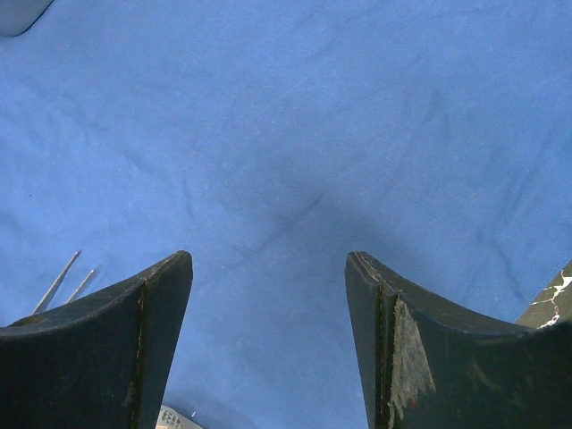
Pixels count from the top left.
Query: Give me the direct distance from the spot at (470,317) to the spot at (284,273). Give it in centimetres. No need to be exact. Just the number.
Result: 17
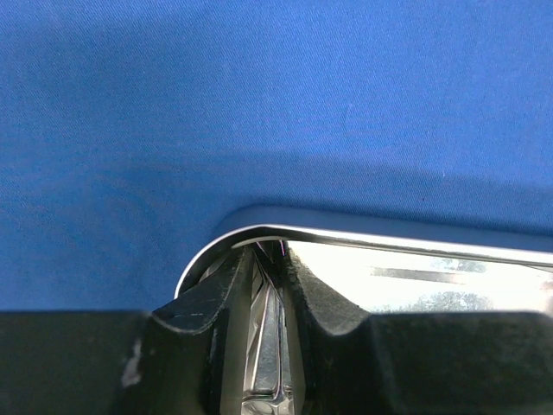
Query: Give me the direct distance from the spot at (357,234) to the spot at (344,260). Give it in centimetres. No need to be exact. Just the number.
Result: 3
